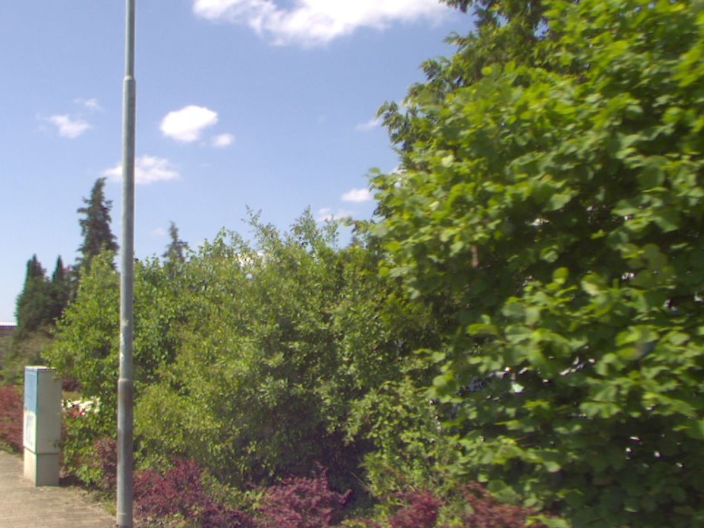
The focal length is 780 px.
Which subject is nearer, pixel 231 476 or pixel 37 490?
pixel 231 476

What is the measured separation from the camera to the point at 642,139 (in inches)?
163

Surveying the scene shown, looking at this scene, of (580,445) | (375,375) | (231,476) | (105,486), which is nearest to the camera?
(580,445)

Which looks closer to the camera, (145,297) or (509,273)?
(509,273)

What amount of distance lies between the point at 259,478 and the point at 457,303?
2299 mm

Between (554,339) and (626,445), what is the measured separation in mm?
775

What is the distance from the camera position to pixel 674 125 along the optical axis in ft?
13.1

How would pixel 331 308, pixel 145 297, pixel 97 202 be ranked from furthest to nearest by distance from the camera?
pixel 97 202 > pixel 145 297 > pixel 331 308

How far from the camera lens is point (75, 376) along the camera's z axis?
8119mm

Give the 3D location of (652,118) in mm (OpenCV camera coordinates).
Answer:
(1506, -699, 4448)

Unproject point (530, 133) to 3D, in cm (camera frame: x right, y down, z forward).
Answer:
(95, -68, 464)

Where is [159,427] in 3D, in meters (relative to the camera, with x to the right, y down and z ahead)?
(-1.79, 1.46, 7.01)

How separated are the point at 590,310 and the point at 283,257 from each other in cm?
300

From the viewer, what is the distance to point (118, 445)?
764 cm

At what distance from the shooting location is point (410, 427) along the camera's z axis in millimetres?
5904

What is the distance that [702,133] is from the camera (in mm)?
3948

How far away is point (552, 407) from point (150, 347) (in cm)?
558

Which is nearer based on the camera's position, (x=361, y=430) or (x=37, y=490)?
(x=361, y=430)

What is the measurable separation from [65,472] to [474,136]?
24.9 ft

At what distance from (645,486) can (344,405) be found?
231 centimetres

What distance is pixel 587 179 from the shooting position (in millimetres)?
4363

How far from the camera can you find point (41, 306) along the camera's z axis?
29.0 metres

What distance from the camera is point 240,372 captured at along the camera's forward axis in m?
5.63
